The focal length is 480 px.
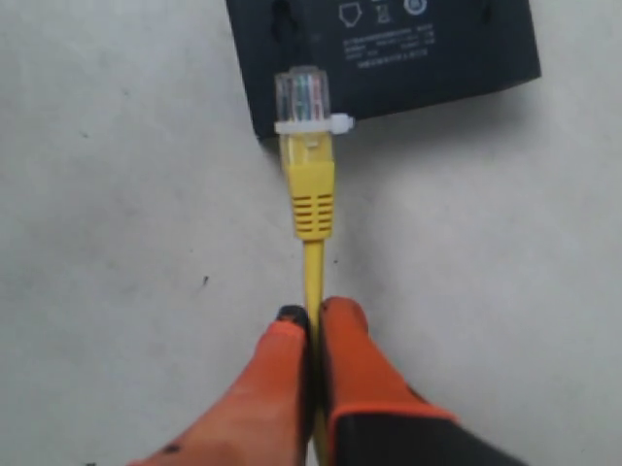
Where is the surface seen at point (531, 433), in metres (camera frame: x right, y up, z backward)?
(0.075, -0.075, -0.164)

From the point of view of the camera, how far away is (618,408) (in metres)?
0.166

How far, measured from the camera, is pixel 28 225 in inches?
5.84

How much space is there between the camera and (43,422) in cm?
15.2

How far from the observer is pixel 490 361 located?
0.530 ft

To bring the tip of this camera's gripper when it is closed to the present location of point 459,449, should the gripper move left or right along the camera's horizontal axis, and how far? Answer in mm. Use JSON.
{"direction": "right", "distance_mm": 17}

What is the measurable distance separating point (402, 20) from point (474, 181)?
2.28 inches

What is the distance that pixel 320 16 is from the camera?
0.417 ft

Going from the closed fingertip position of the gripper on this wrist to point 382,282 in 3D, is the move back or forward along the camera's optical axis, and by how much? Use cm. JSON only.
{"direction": "forward", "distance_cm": 3.7}

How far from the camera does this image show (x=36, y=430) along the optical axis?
152mm

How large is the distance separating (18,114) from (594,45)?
18.3 centimetres

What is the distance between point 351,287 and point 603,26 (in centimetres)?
11.9

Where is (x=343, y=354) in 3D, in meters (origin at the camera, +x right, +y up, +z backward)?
(0.006, -0.026, -0.090)

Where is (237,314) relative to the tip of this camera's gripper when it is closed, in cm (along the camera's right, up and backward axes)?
(-2.5, 0.1, -3.4)

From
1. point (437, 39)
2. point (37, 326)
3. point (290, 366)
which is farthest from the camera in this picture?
point (37, 326)

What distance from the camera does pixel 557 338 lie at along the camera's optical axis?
0.163 metres

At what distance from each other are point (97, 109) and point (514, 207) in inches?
5.37

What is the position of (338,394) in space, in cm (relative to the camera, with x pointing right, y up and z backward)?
(0.5, -2.9, -7.7)

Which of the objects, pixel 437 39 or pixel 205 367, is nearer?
pixel 437 39

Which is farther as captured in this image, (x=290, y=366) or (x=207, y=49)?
(x=207, y=49)

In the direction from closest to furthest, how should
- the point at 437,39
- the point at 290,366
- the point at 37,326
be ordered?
the point at 290,366
the point at 437,39
the point at 37,326

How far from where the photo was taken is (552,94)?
6.21 inches

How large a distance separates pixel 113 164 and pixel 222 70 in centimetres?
4.5

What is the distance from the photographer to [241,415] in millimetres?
72

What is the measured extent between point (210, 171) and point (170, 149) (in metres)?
0.014

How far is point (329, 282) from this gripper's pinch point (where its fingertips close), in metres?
0.038
